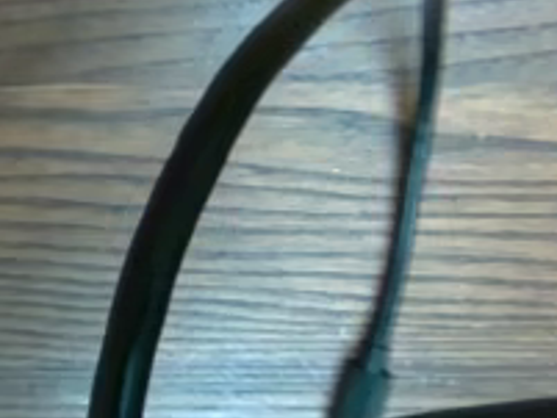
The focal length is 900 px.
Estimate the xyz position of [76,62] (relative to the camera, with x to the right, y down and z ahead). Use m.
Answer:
(-0.047, -0.034, 0.209)

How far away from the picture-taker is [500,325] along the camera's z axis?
247 mm

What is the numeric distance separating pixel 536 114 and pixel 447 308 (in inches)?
2.05

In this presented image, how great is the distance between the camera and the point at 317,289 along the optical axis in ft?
0.773

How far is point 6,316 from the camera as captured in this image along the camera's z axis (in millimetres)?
224

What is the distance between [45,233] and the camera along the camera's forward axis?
0.720ft

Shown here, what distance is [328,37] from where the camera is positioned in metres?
0.217

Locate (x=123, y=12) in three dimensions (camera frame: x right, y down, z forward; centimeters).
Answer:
(-3.6, -4.5, 20.7)

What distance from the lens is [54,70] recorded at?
208 millimetres

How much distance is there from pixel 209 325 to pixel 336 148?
55mm

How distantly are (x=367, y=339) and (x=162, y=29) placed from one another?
96 millimetres

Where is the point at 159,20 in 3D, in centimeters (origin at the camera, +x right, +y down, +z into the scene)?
(-2.8, -4.3, 20.9)

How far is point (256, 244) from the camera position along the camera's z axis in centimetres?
22.9

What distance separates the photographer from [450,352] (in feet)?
0.811

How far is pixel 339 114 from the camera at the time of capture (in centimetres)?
22.3

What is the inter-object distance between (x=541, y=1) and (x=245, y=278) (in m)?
0.093

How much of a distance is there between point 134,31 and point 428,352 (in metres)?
0.113

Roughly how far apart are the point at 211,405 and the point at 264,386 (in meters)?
0.015
